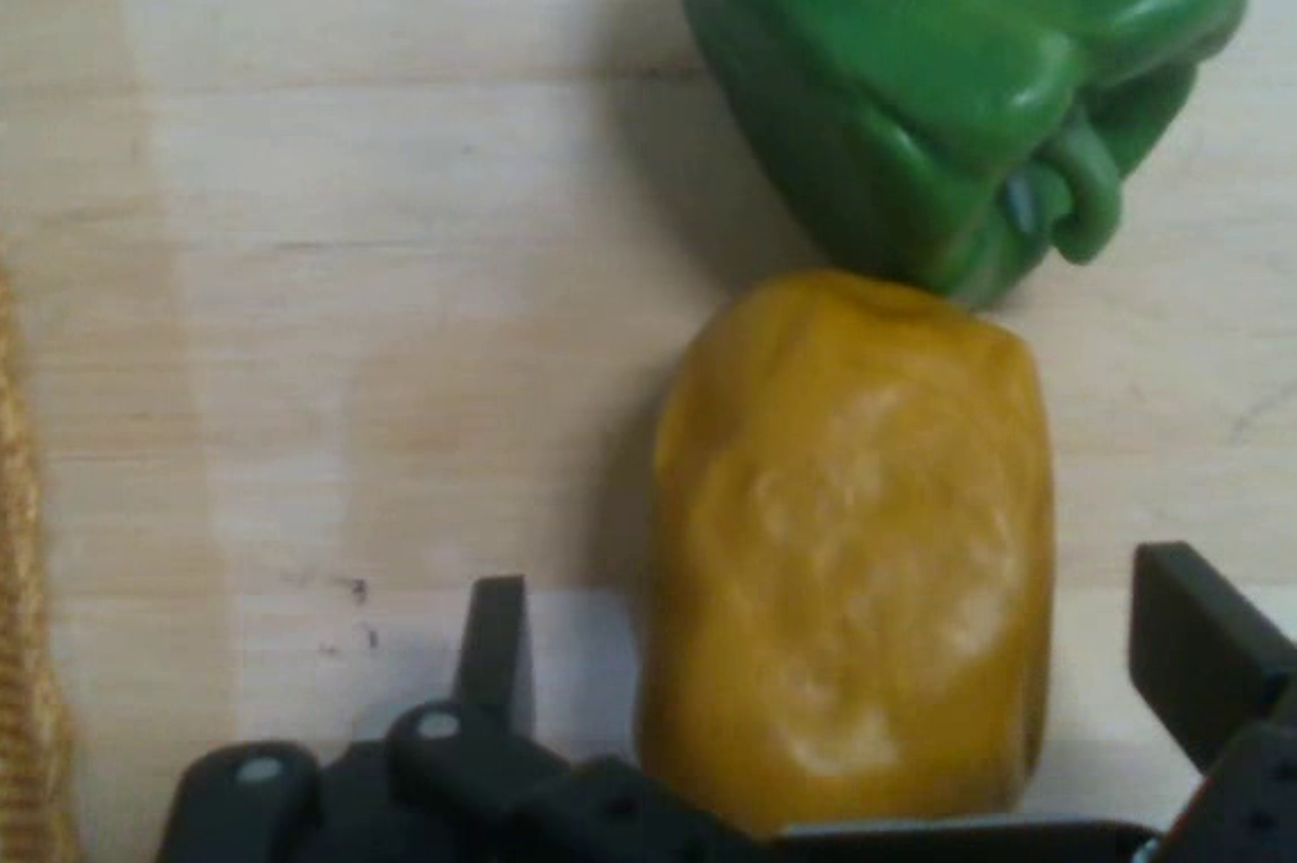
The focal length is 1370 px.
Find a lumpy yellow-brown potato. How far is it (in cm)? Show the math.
Location: (846, 666)
Edges: (657, 543), (1049, 570)
Apparent span = sqrt((1049 - 657)^2 + (570 - 543)^2) = 393 px
Real span: about 5.2 cm
Distance from the camera = focal length * real span / apparent span = 1370 * 5.2 / 393 = 18.1 cm
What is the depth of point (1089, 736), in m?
0.219
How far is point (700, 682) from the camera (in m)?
0.177
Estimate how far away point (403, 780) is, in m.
0.125
